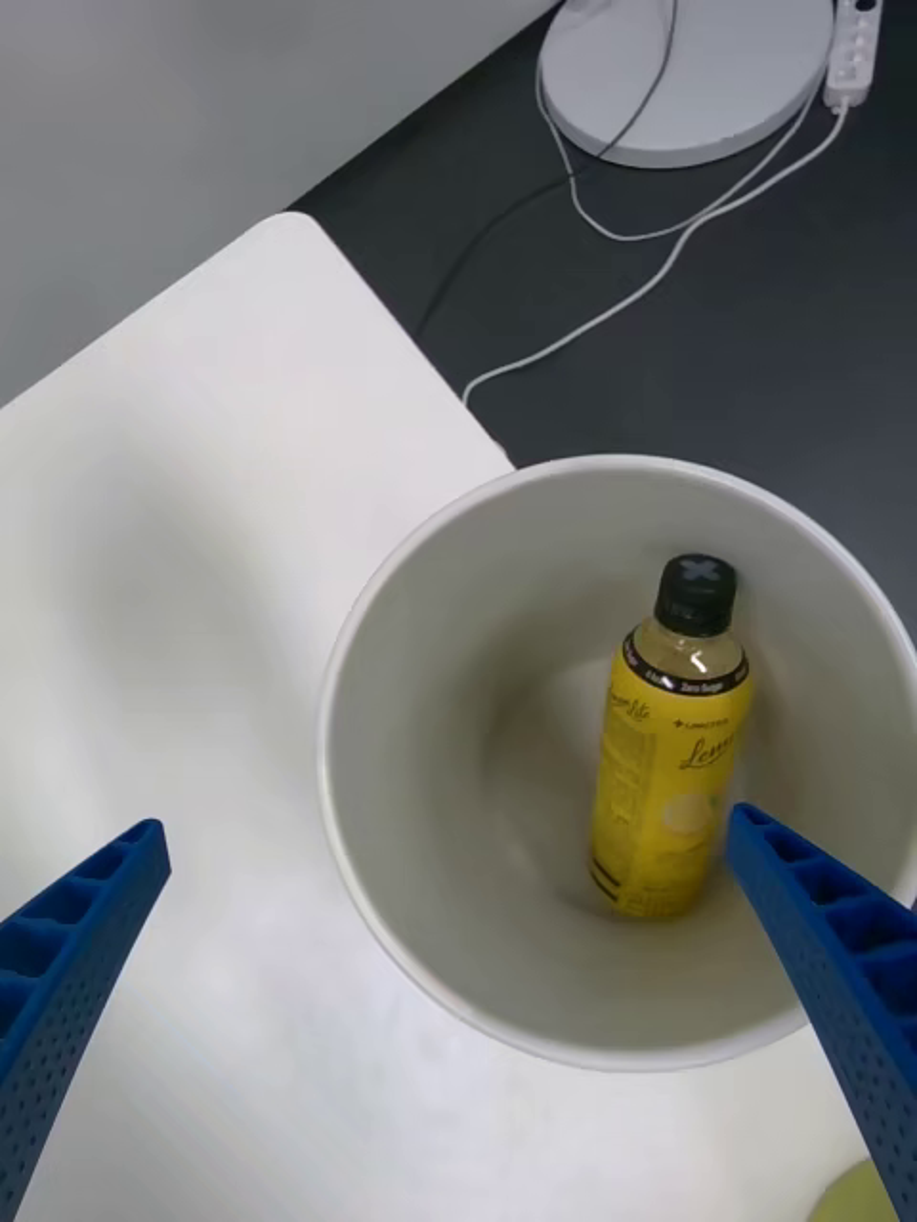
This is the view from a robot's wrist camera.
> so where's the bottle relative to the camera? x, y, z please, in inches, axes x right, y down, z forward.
(3.6, 1.4, 11.8)
